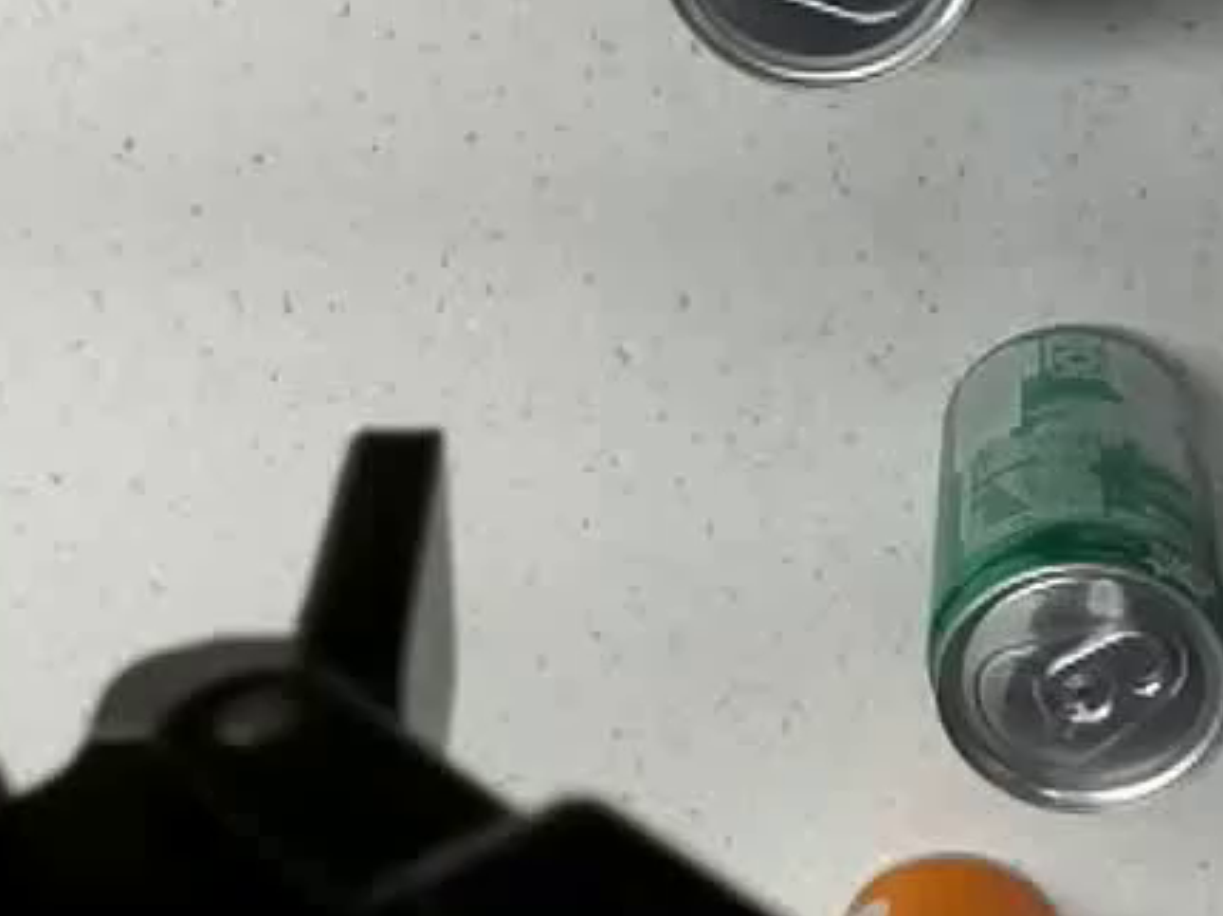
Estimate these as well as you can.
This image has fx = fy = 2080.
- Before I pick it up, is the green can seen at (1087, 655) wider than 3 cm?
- yes
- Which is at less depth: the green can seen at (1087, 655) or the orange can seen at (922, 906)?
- The green can, by the look of it.
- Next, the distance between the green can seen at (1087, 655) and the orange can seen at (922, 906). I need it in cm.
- My estimate is 15.6 cm.
